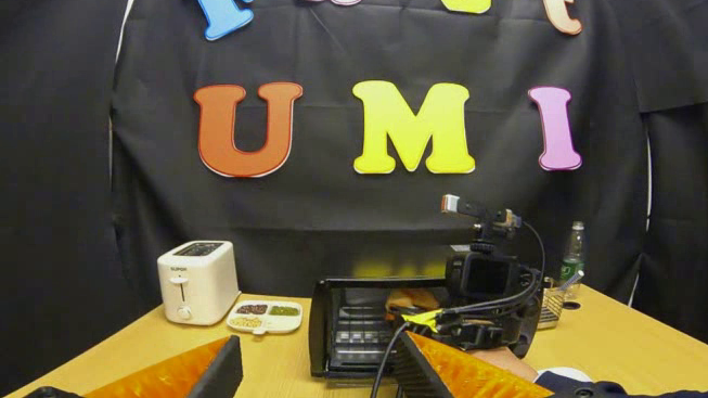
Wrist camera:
The z-distance from the camera to the white compartment dish near column 265, row 317 is 23.5 inches.
Seen from the camera, the white toaster near column 196, row 281 lies at a depth of 21.3 inches.
The distance from the camera to the bottle near column 574, row 254 is 25.7 inches.
